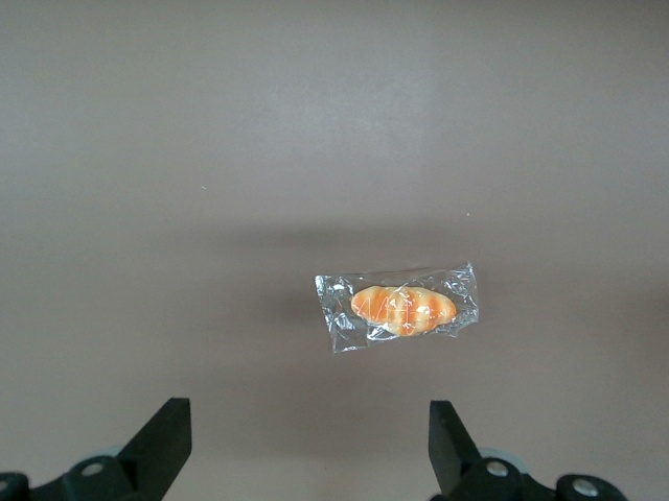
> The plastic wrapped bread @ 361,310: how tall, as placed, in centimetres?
3.9 centimeters
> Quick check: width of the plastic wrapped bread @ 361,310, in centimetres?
8.2 centimeters
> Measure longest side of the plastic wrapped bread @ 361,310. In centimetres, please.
20.0 centimeters
